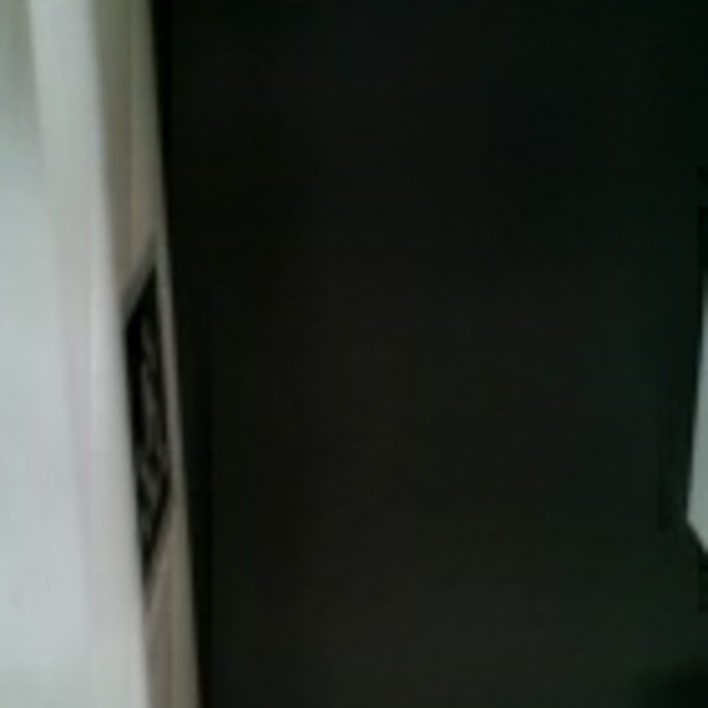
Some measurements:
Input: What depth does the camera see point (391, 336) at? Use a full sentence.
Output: Point (391, 336) is at a depth of 12.4 cm.
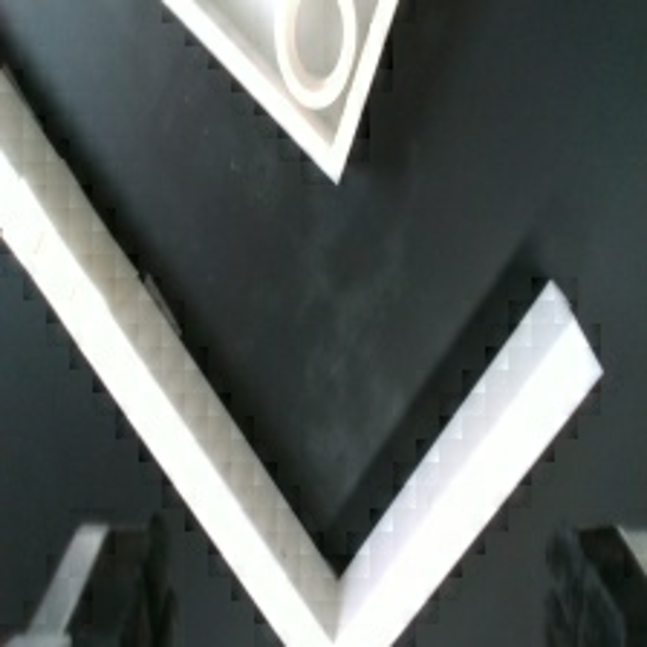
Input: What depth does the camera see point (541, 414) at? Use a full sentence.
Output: Point (541, 414) is at a depth of 20.5 cm.
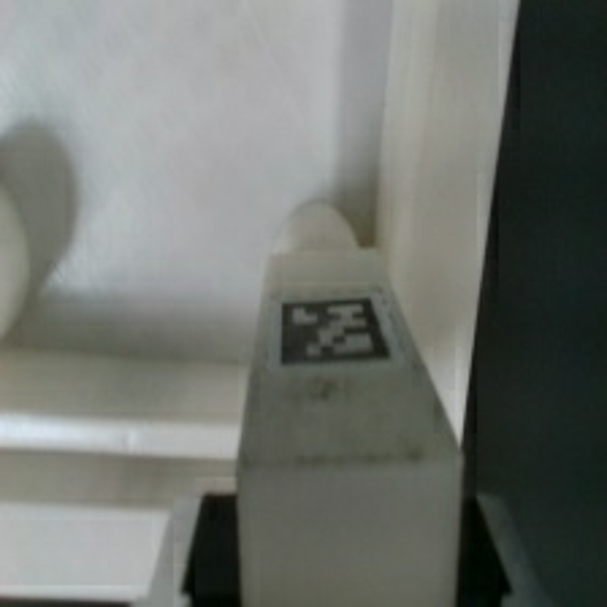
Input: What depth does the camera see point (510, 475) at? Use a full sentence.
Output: Point (510, 475) is at a depth of 16.8 cm.
